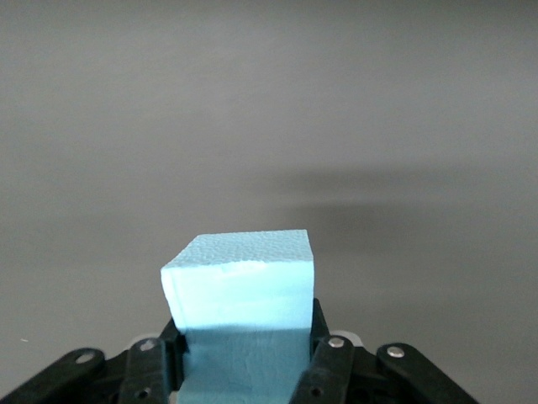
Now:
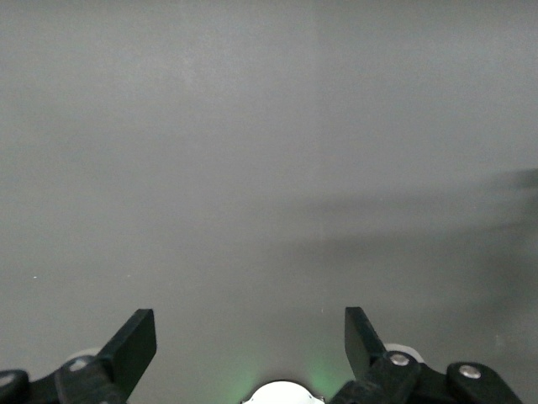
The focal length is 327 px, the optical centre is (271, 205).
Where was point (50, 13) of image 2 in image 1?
[50, 28]
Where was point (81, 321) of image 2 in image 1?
hidden
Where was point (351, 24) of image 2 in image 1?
[436, 56]
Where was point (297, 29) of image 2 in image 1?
[364, 60]
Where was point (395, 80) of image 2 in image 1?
[484, 128]
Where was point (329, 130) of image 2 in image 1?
[395, 185]
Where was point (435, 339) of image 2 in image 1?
out of view
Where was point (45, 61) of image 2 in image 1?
[43, 87]
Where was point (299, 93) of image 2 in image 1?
[361, 140]
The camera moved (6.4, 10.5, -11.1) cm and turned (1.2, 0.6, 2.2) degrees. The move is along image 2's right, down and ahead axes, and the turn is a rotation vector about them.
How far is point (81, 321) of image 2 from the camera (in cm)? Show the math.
Same point in image 1: hidden, so can't triangulate
Depth by eye ≈ 66.4 cm
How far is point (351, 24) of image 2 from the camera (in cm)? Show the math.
Same point in image 1: (436, 56)
Lens distortion: small
Without the rotation = (436, 56) rotated by (-1.2, -0.6, -2.2) degrees = (425, 59)
Disparity in x = 425 - 351 = 74 px
Pixels from centre = 425 - 271 = 154 px
Depth = (focal length * move right - pixels from centre * move ahead) / disparity = (327 * 6.4 - 154 * (-11.1)) / 74 = (2092.8 - (-1709.4)) / 74 = 3802.2 / 74 = 51.4 cm
